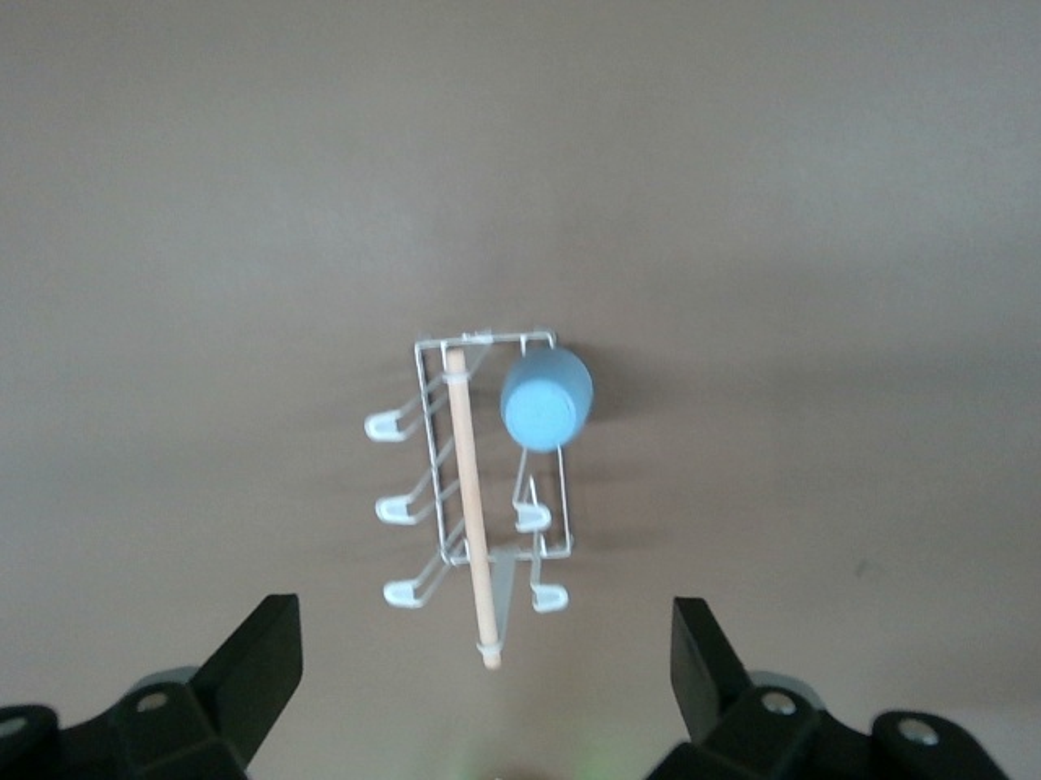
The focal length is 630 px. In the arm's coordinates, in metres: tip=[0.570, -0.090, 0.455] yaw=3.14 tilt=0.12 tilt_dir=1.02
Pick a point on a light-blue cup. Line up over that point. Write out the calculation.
Light-blue cup: pixel (548, 398)
Where the gripper would land: (536, 406)
Offset right in the image ≈ 0.009 m
Offset up in the image ≈ 0.006 m
Image right, in the arm's axes = (cos(yaw), sin(yaw)) = (cos(3.14), sin(3.14)) = (-1.000, 0.002)
Image up, in the arm's axes = (-sin(yaw), cos(yaw)) = (-0.002, -1.000)
Move = offset right · image right + offset up · image up = 0.009 · (-1.000, 0.002) + 0.006 · (-0.002, -1.000) = (-0.009, -0.006) m
New position = tip + move = (0.570, -0.090) + (-0.009, -0.006) = (0.561, -0.096) m
Length of the move = √((-0.009)² + (-0.006)²) = 0.011 m
Lined up before moving (within 0.02 m)? 0.011 < 0.02, so yes
